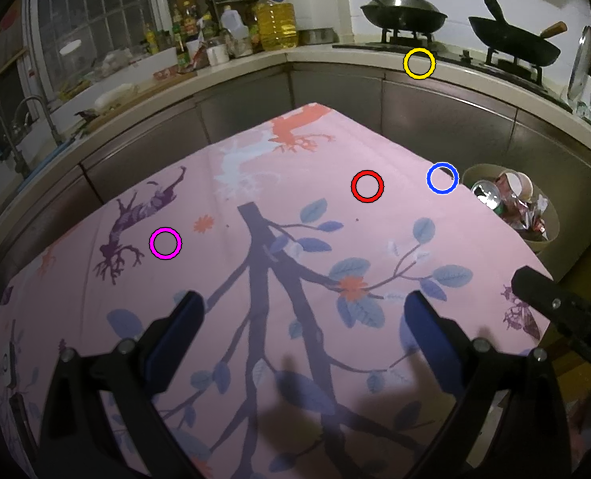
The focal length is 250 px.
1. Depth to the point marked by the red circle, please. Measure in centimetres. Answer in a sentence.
From the lens, the point marked by the red circle is about 30.5 cm away.
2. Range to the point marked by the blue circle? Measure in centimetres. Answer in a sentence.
The range from the camera to the point marked by the blue circle is 28.9 cm.
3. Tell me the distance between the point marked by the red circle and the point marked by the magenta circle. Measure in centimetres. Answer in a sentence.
As the crow flies, the point marked by the red circle to the point marked by the magenta circle is 27.5 cm.
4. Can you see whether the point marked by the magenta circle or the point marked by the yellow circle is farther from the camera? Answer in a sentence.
As for the point marked by the magenta circle and the point marked by the yellow circle, the farther away is the point marked by the yellow circle.
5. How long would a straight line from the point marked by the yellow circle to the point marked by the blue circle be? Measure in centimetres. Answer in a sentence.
Measured point to point, the point marked by the yellow circle and the point marked by the blue circle are 38.6 cm apart.
